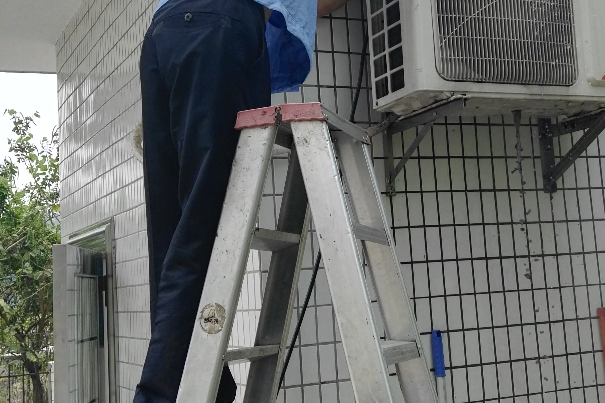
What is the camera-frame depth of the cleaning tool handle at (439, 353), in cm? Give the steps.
Edge pixels: (435, 329), (440, 378)
Physical span across the line of sight ≈ 13.7 cm
Span in the image = √((440 - 435)² + (378 - 329)²) = 49 px
Focal length ≈ 950 px
Depth = focal length × physical span / span in the image = 950 × 13.7 / 49 = 265.6 cm
